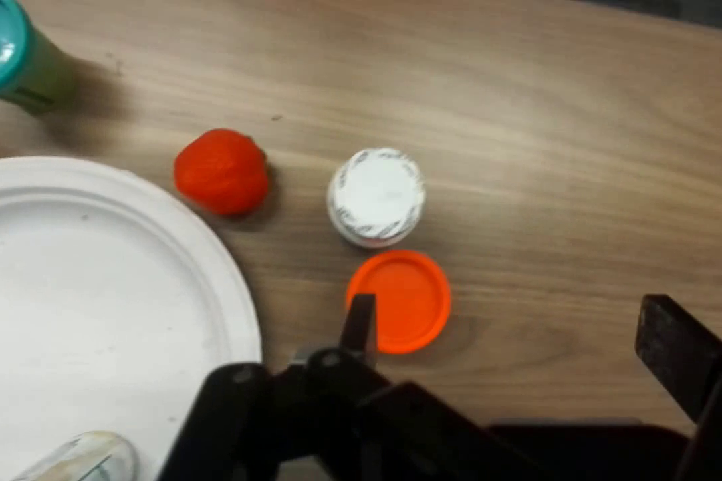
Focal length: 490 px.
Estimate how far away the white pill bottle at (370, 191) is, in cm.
20.6
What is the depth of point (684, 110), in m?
0.320
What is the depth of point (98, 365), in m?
0.271
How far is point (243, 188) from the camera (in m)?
0.248
